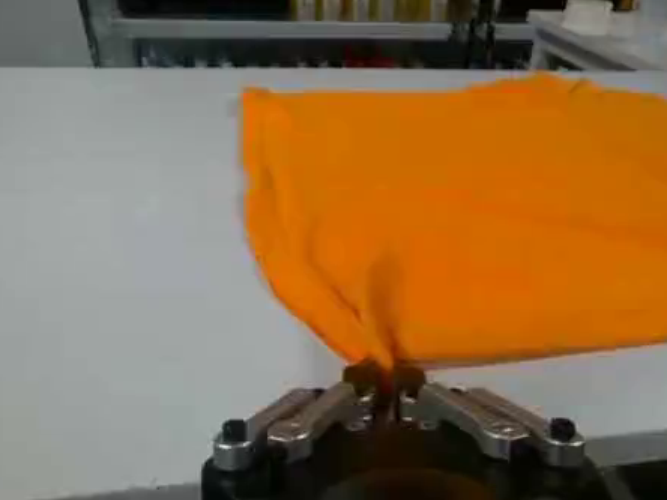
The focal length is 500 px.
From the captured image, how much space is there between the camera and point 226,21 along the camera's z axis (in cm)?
126.2

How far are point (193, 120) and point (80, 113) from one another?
0.392 ft

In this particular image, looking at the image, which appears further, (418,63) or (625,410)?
(418,63)

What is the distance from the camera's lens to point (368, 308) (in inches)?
10.50

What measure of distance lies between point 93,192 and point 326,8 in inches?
43.68

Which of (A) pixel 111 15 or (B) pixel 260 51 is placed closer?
(A) pixel 111 15

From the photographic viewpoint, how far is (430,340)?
25.8 centimetres

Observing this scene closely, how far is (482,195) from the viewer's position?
0.39m

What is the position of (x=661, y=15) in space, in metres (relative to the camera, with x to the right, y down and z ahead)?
(0.637, -0.454, 0.933)

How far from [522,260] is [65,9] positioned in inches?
68.00

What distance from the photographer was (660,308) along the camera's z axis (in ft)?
0.93

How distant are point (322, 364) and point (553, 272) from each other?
164mm

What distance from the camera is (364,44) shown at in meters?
1.51

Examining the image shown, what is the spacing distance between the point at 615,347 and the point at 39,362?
296 mm

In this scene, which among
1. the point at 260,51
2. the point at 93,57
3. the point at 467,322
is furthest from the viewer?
the point at 260,51

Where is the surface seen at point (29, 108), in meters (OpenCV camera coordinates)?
(-0.322, -0.149, 0.536)

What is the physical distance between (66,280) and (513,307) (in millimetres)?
262

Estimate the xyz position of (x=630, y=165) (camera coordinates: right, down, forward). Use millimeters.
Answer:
(276, -78, 449)

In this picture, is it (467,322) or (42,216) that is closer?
(467,322)

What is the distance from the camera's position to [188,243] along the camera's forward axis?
0.33 m

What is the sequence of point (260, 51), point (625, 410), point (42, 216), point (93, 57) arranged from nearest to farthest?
point (625, 410)
point (42, 216)
point (93, 57)
point (260, 51)

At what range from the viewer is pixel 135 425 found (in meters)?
0.22

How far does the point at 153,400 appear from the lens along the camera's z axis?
0.23m
